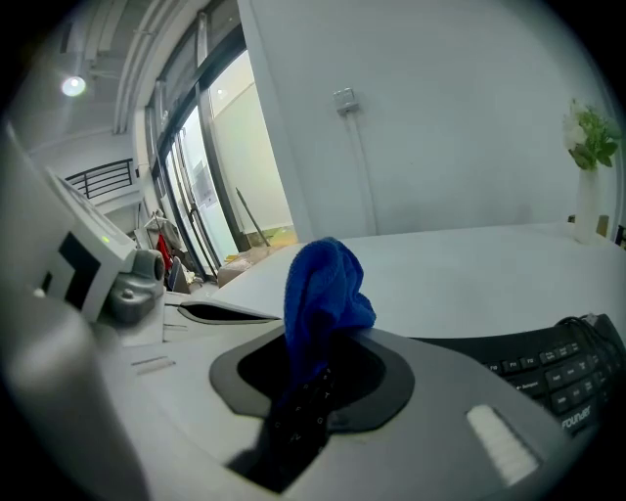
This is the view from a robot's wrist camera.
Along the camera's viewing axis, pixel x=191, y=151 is one hundred twenty-nine centimetres out.
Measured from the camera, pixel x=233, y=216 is one hundred thirty-five centimetres away.
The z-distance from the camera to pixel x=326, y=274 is eight centimetres.
